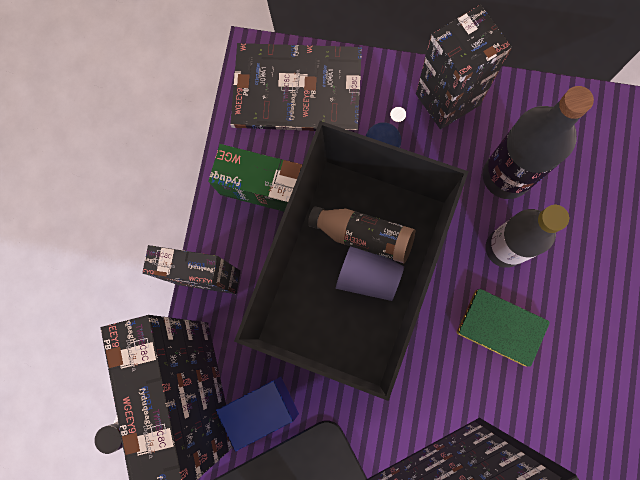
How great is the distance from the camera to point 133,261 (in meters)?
1.628

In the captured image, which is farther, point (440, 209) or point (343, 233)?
point (440, 209)

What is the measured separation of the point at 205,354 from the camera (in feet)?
2.838

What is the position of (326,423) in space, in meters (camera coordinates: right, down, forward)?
(0.009, 0.264, 0.893)

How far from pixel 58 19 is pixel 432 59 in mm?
1335

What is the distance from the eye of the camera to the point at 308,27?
136.1 cm

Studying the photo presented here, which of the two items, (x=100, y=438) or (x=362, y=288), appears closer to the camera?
(x=100, y=438)

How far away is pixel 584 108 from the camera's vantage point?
65.0 centimetres

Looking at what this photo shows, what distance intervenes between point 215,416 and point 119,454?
0.858 meters

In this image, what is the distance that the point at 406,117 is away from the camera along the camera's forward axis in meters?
0.971

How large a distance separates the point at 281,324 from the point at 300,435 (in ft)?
0.529

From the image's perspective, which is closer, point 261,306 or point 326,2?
point 261,306

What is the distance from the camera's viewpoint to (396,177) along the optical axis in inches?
35.66

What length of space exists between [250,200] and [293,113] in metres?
0.154

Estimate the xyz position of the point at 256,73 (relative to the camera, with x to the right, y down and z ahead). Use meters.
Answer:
(-0.100, -0.263, 0.981)

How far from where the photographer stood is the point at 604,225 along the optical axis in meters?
0.929

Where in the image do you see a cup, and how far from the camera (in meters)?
(369, 274), 0.862 meters

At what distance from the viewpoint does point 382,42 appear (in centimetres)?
136.7
